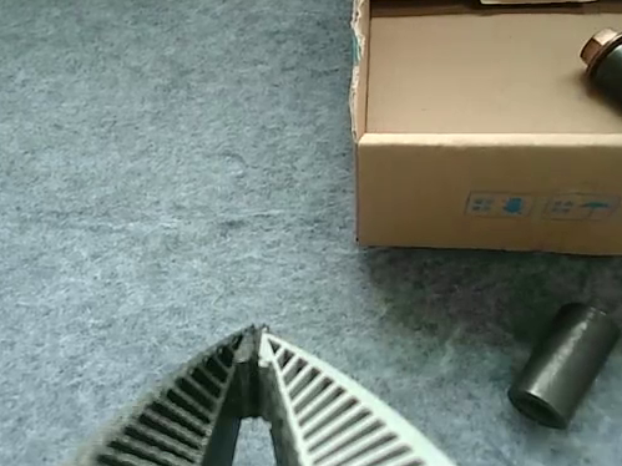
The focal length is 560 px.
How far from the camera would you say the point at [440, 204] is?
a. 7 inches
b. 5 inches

a.

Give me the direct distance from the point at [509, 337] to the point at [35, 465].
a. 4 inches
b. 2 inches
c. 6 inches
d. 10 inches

c.

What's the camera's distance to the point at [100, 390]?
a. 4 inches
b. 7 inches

b.

